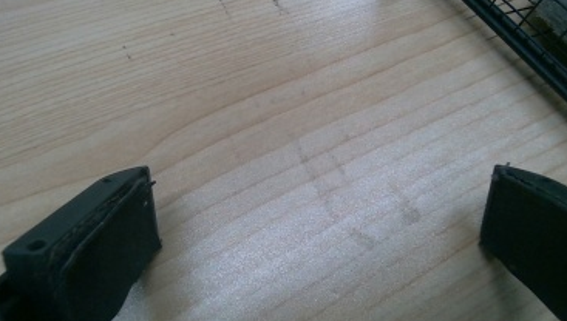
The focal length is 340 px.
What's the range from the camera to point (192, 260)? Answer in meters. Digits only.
0.092
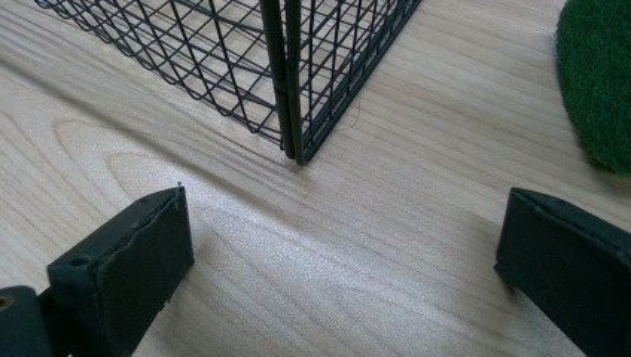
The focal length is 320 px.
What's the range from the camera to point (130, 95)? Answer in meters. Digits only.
0.124
